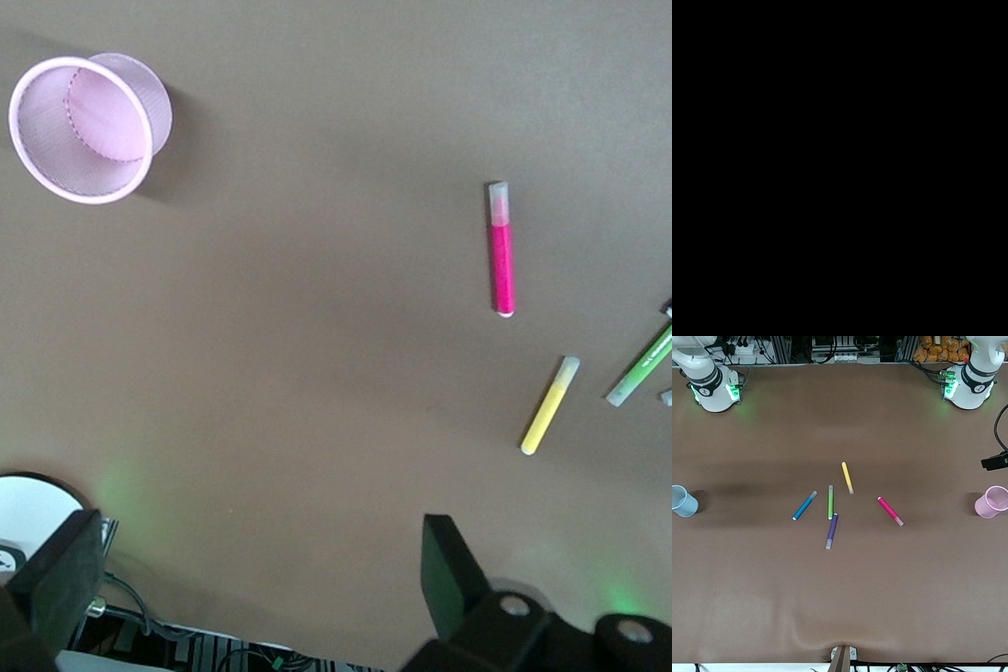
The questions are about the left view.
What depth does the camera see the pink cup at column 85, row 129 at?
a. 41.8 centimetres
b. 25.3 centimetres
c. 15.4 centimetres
a. 41.8 centimetres
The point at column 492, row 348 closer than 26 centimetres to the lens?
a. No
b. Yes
a. No
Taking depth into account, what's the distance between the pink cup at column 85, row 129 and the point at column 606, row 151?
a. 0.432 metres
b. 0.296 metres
a. 0.432 metres
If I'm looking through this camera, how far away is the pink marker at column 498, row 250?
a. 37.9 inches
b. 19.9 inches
b. 19.9 inches
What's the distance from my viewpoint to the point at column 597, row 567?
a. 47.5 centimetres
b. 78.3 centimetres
b. 78.3 centimetres
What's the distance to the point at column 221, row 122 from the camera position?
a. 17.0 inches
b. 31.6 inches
a. 17.0 inches
